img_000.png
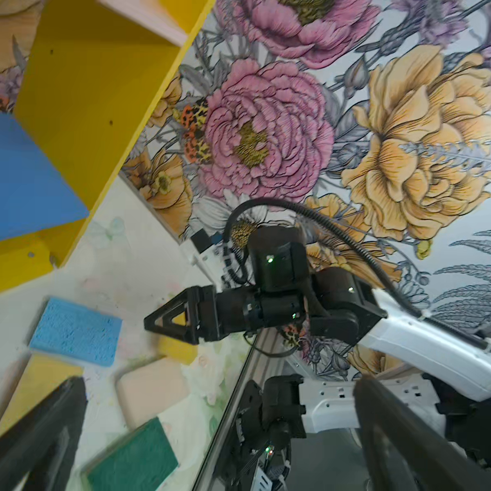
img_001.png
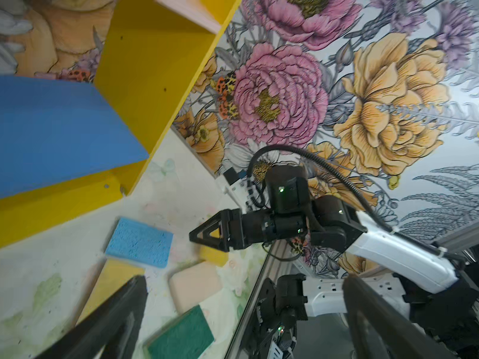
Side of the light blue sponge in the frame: left.
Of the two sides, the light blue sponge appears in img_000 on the left.
